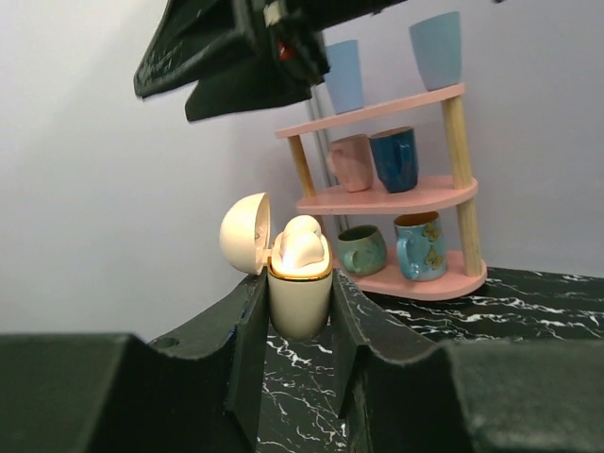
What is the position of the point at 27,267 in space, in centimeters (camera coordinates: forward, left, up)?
(56.5, 42.8, -5.8)

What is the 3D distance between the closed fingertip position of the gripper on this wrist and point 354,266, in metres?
0.61

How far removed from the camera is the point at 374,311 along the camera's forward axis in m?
0.10

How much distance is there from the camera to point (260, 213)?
13.5cm

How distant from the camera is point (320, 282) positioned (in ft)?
0.39

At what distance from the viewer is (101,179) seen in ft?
2.08

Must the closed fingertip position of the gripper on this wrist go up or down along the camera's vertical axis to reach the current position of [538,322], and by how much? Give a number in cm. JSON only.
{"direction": "down", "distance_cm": 12.0}

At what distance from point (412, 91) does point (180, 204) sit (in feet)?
1.75

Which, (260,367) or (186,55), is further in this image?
(186,55)

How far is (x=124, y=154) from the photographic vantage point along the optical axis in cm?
65.7

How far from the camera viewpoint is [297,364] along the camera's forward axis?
23.91 inches

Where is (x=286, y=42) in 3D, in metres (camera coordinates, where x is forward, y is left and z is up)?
(0.186, 0.009, 0.095)

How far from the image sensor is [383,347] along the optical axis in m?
0.07

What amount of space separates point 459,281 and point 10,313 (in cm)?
73.5

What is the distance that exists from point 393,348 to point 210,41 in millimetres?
183

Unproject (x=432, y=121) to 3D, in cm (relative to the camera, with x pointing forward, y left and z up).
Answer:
(76.2, -26.9, 22.6)

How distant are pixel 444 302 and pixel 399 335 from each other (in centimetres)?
63.7

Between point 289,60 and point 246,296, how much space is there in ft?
0.46

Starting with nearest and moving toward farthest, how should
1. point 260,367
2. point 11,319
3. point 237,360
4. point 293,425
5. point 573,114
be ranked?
point 237,360
point 260,367
point 293,425
point 11,319
point 573,114

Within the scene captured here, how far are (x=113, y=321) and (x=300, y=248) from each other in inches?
25.83

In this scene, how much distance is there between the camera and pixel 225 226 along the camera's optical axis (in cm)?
12.0

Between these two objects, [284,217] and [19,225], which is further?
[284,217]

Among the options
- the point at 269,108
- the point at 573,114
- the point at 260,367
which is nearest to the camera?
the point at 260,367

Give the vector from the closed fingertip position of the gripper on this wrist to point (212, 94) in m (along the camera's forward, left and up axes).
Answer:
(0.064, 0.051, 0.098)

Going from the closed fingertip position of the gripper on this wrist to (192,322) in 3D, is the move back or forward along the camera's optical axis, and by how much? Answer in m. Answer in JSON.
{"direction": "back", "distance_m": 0.059}

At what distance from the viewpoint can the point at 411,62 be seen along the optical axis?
74.9 centimetres

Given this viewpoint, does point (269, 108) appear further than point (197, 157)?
No
